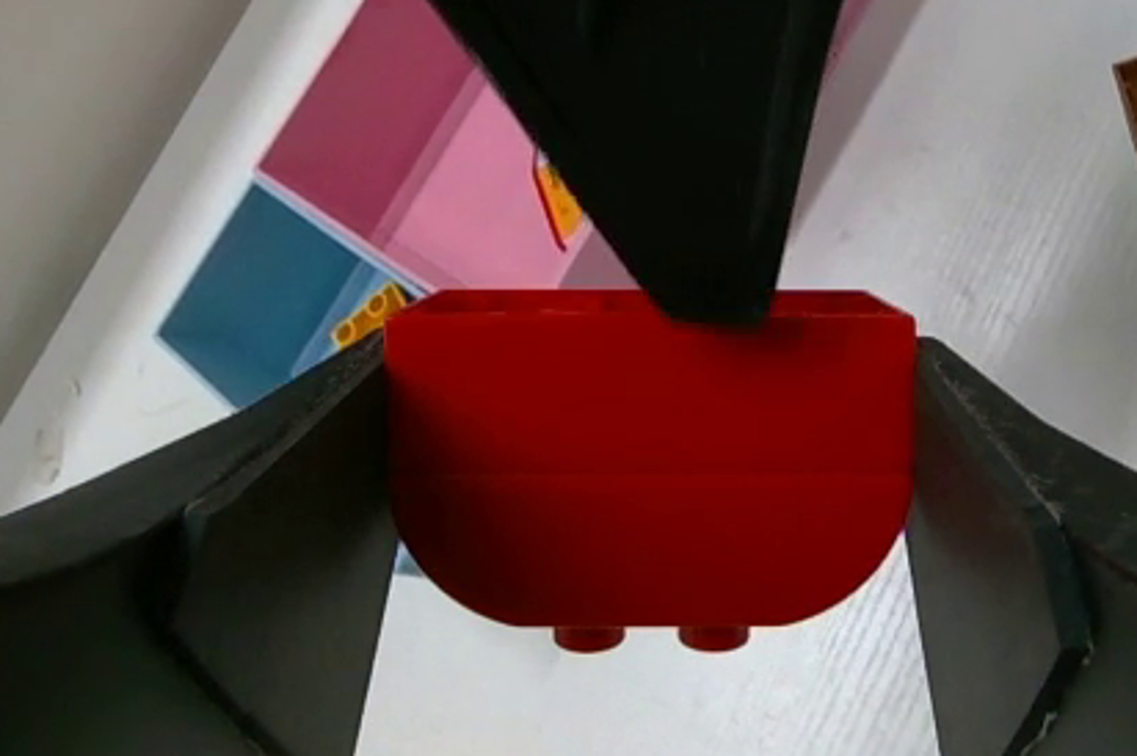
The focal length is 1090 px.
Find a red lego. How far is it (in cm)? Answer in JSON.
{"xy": [608, 464], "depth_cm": 13.0}
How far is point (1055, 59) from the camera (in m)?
0.37
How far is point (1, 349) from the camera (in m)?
0.57
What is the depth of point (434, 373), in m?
0.13
